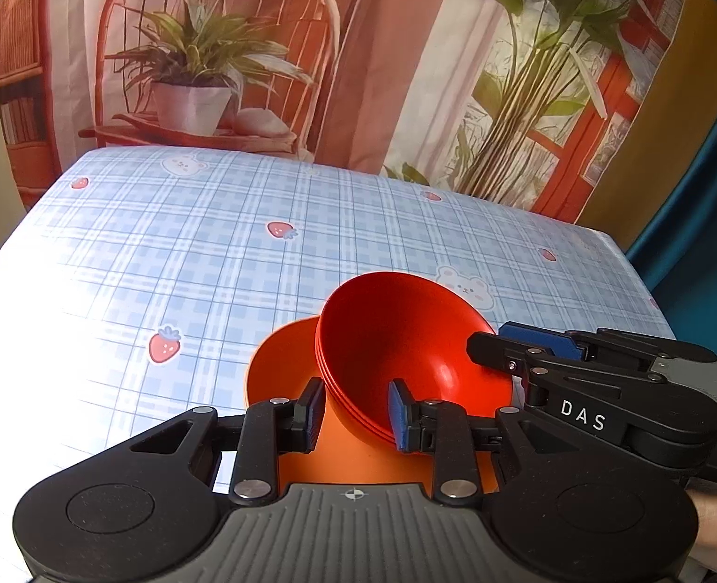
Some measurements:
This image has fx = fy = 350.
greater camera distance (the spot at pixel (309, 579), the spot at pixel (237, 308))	spot at pixel (237, 308)
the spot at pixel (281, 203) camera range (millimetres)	363
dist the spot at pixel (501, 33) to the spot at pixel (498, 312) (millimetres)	403
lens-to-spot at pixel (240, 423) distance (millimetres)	91
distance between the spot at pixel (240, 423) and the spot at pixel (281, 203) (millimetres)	307
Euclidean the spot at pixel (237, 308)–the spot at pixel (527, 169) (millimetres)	528
